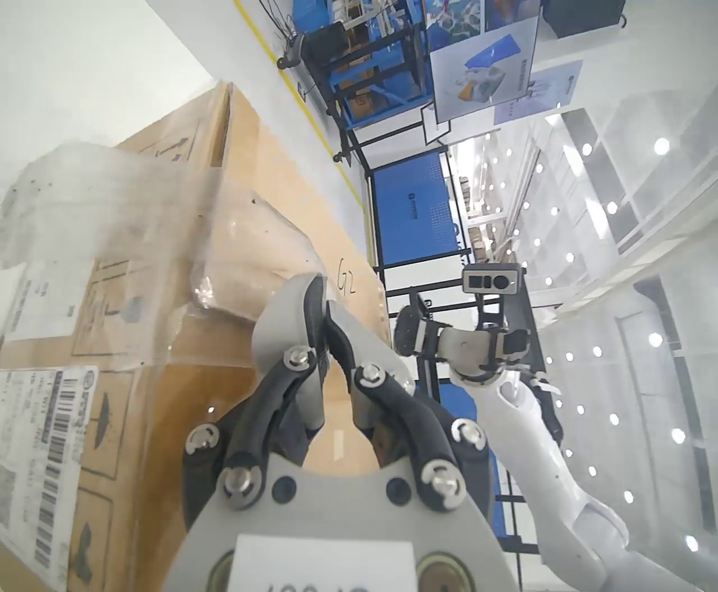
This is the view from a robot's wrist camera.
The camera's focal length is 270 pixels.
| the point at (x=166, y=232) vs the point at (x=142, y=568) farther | point at (x=166, y=232) |
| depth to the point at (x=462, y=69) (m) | 2.07 |
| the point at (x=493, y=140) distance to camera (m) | 3.57 |
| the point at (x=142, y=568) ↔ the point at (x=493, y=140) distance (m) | 4.69 |
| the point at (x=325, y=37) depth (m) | 1.93 |
